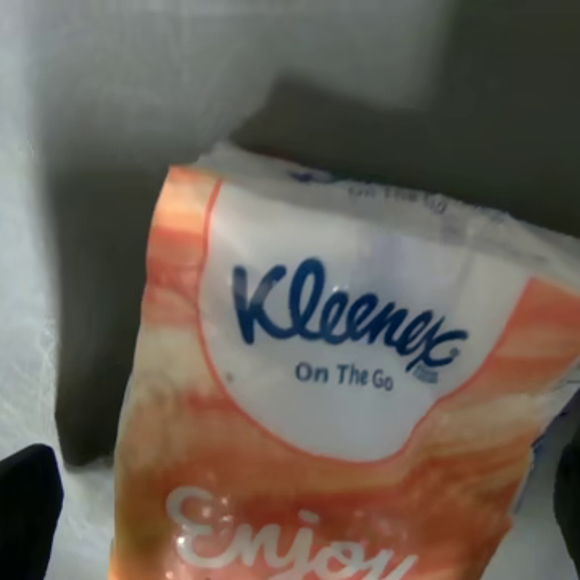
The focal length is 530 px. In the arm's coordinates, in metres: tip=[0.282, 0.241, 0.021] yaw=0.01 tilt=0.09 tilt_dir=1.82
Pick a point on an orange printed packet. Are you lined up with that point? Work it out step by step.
Orange printed packet: at (376, 321)
Going straight down, the gripper lands at: (298, 475)
Gap right in the picture ~ 0.009 m
Gap up in the picture ~ 0.040 m
Picture right, in the arm's axes = (cos(yaw), sin(yaw)) = (cos(0.01), sin(0.01)) = (1.000, 0.010)
Picture up, in the arm's axes = (-sin(yaw), cos(yaw)) = (-0.010, 1.000)
Move = gap right * picture right + gap up * picture up = 0.009 * (1.000, 0.010) + 0.040 * (-0.010, 1.000) = (0.009, 0.040) m
Target = tip + move = (0.282, 0.241) + (0.009, 0.040) = (0.291, 0.281) m
Length of the move = sqrt(0.009**2 + 0.040**2) = 0.041 m
Lined up (within 0.02 m)? 0.041 >= 0.02, so no
